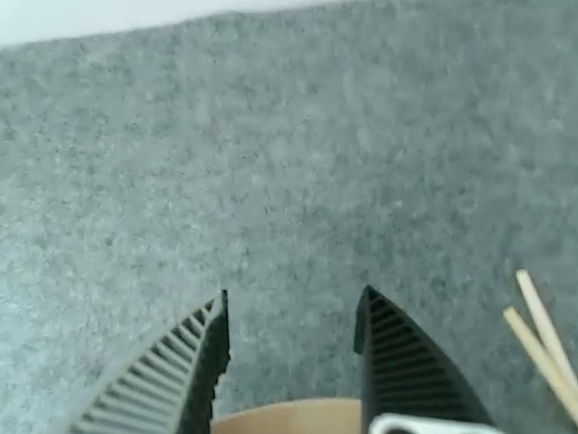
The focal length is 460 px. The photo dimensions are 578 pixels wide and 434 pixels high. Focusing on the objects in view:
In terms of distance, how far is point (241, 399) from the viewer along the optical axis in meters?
0.19

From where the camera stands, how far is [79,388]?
19.9 centimetres

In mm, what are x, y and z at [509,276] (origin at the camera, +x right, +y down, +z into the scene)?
(88, 24, 189)

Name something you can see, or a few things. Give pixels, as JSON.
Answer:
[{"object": "paper cup", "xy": [287, 432]}]

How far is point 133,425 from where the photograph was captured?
78 millimetres

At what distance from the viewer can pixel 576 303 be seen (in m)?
0.19

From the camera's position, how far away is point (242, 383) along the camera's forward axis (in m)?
0.19

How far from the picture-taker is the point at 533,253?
190mm

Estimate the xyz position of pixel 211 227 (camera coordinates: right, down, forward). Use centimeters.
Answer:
(-3.5, 0.5, 20.4)

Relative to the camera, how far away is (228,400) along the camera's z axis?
0.633ft

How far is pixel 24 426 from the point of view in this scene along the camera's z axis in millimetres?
197
